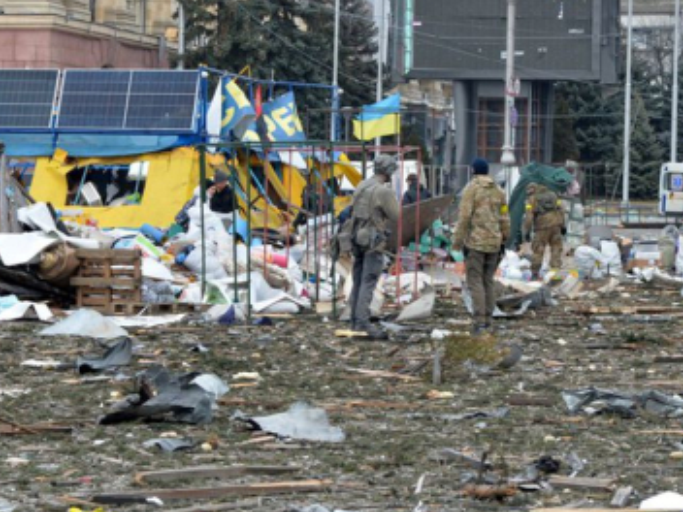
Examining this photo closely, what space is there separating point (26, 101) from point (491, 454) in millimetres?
24214

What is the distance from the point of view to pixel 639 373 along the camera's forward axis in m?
15.5

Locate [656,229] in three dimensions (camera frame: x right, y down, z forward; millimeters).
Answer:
(8482, -703, 51641)

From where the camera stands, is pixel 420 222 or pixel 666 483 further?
pixel 420 222

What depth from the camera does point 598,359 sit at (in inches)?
656

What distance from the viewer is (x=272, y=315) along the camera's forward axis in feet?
68.9

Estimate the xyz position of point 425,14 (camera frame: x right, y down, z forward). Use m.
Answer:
(2.29, -6.55, 52.05)

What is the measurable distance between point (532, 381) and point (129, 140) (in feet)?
61.4

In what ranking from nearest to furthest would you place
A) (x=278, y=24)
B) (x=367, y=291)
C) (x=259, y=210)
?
1. (x=367, y=291)
2. (x=259, y=210)
3. (x=278, y=24)

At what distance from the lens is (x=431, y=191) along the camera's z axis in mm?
36488

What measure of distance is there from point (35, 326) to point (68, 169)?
554 inches

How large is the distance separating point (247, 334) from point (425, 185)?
83.8ft

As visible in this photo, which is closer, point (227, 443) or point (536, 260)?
point (227, 443)

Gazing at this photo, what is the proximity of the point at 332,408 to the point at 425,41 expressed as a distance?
3972cm

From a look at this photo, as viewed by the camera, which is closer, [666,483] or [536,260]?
[666,483]

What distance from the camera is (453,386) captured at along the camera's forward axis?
1430 cm

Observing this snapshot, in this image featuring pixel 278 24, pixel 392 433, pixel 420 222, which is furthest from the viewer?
pixel 278 24

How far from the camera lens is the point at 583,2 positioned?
51.0 m

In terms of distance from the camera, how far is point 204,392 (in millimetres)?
12401

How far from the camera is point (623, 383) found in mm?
14750

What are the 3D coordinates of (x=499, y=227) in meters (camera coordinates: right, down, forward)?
(1.59, -0.28, 19.35)

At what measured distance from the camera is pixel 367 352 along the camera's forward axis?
1713 centimetres

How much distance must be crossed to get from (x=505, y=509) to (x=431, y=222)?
54.9 ft
